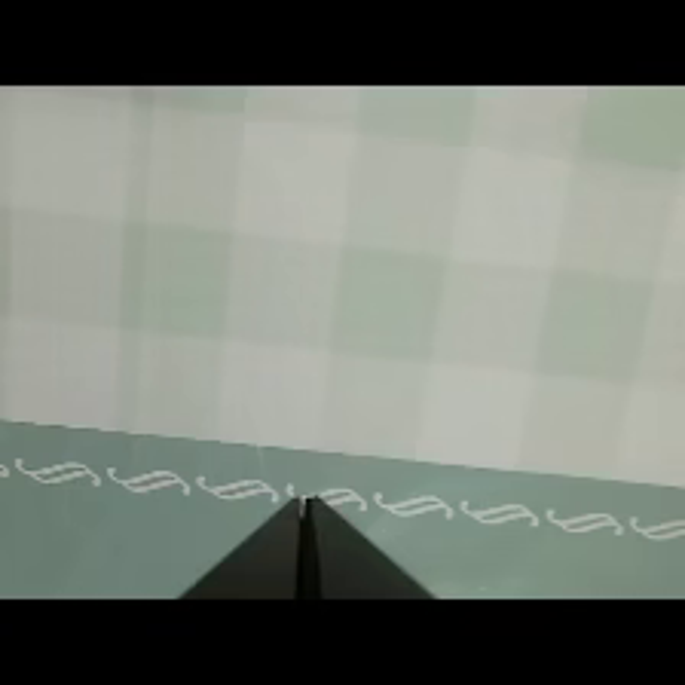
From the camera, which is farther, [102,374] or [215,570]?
[102,374]

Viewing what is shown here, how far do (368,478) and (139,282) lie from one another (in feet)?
0.389

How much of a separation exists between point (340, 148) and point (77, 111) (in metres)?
0.094

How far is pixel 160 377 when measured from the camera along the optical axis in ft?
0.891

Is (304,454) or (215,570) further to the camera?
(304,454)

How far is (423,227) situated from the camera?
264mm

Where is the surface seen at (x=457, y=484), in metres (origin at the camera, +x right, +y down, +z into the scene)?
(0.065, 0.042, 0.285)

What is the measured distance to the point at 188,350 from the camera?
0.270m

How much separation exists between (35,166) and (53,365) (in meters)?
0.073

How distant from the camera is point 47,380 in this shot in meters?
0.270

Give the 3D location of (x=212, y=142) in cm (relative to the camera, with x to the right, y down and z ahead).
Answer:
(-3.1, -8.6, 25.2)

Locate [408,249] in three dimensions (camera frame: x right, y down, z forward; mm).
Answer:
(42, -50, 266)

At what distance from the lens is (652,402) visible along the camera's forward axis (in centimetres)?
28.1

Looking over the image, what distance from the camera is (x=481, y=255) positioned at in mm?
267

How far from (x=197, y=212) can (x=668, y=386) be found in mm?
197

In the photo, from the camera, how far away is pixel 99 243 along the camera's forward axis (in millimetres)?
258

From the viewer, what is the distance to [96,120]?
247 millimetres

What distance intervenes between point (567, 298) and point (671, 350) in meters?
0.047

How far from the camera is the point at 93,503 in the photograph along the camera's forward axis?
28.3 centimetres

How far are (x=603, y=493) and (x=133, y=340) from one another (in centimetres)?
19.8
